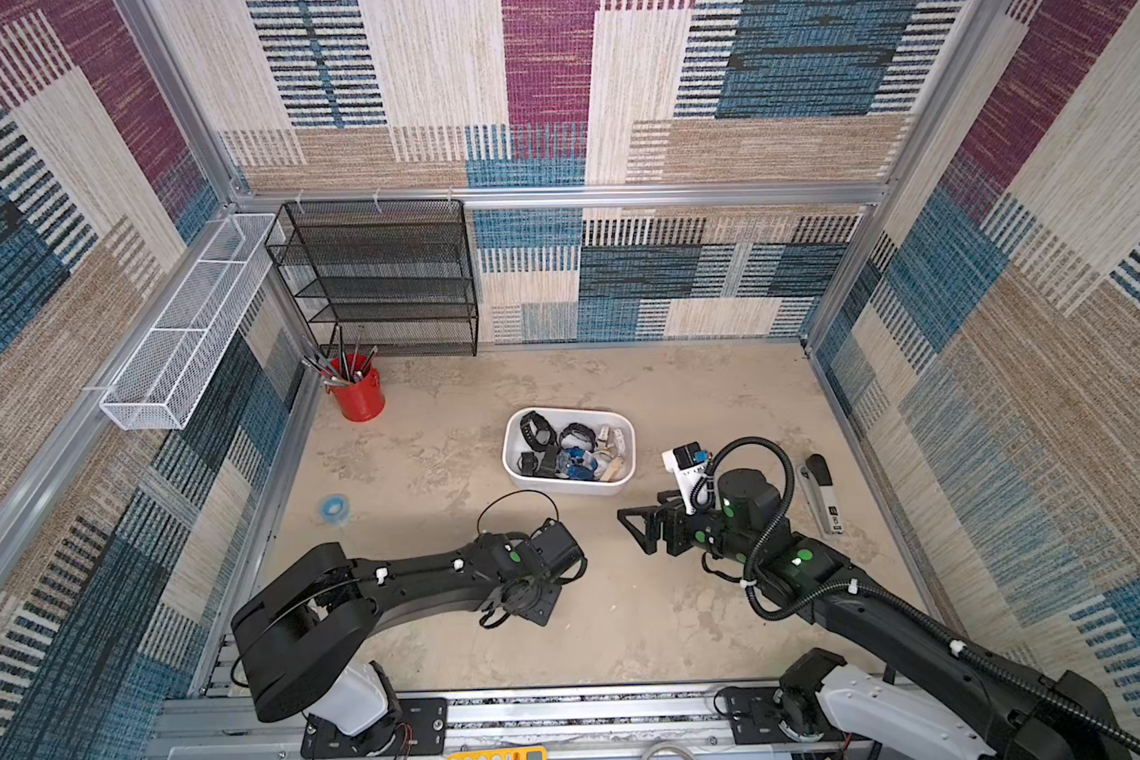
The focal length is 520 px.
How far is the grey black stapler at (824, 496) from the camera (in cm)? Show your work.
Endpoints: (809, 457), (838, 535)
Actual size ~ 14.4 cm
Size in the image = sqrt((838 - 809)**2 + (535 - 457)**2) = 83 px
Depth = focal length * actual size / size in the image = 520 * 14.4 / 83 = 90.2 cm
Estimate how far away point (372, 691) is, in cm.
60.4
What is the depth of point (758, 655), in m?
0.813
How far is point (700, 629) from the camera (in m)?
0.837
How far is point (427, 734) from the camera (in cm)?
74.3
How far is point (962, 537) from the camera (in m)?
0.835
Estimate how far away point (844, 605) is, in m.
0.537
